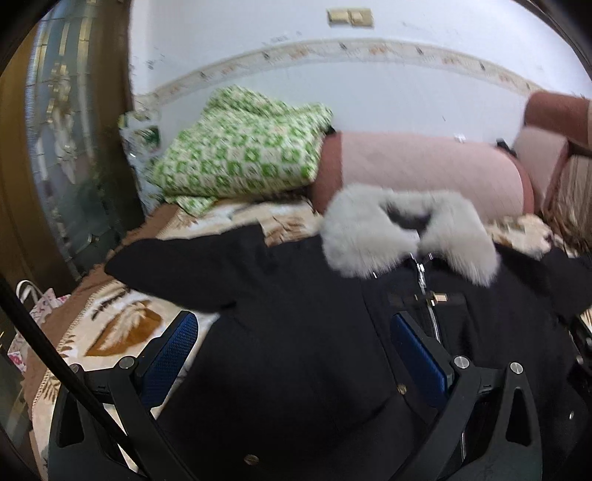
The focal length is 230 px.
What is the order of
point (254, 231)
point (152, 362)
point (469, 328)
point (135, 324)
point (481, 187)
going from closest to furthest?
point (152, 362)
point (469, 328)
point (135, 324)
point (254, 231)
point (481, 187)

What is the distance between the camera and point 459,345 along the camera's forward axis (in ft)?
0.673

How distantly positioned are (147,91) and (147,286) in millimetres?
1090

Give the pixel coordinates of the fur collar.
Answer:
(407, 229)

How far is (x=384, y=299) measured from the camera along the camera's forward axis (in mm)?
294

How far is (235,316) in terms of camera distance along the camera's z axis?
0.255 m

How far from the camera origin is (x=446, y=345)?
213 millimetres

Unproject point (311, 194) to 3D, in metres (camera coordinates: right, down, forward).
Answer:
(0.048, -0.148, 0.632)

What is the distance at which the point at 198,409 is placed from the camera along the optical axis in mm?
150

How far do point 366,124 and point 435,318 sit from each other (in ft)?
2.399

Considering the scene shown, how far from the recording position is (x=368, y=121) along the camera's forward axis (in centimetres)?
72.1

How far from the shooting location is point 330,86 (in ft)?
2.230

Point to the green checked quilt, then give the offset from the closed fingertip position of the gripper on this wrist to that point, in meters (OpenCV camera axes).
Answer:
(237,148), offset (-0.143, -0.280, 0.389)

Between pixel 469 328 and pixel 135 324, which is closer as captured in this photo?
pixel 469 328

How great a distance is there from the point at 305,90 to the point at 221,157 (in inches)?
17.83

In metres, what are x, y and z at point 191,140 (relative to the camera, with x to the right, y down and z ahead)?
(-0.320, -0.328, 0.595)

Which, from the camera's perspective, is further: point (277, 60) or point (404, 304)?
point (277, 60)

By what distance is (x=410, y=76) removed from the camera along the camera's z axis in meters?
0.583

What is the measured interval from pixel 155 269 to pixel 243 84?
2.590 feet

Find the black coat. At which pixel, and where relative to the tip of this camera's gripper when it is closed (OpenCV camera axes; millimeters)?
[296,333], offset (2, 58, 102)
